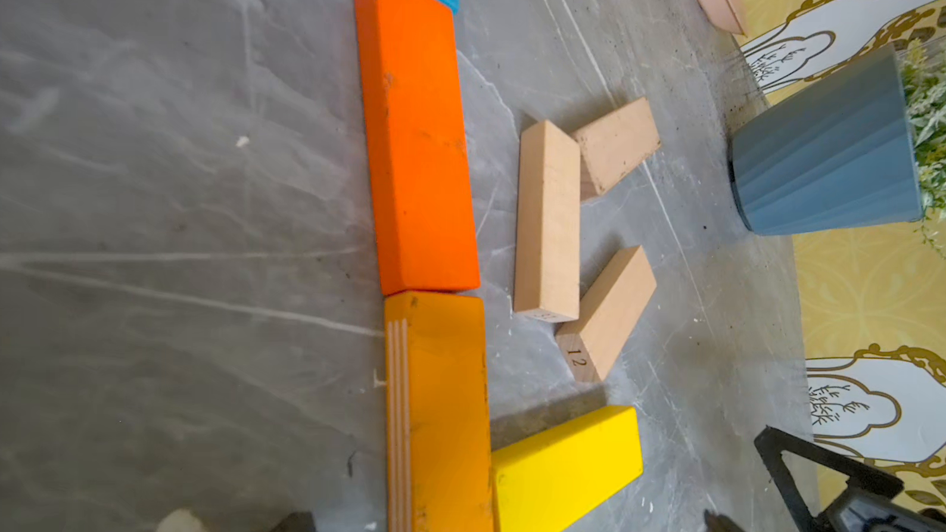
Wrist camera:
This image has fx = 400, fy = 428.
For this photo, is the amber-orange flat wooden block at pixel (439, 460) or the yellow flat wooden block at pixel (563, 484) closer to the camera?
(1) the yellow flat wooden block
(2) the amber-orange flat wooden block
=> 2
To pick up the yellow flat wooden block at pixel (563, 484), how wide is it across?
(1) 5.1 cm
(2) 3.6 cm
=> 2
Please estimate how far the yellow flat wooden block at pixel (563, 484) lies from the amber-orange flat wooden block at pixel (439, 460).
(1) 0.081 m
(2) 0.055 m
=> 2
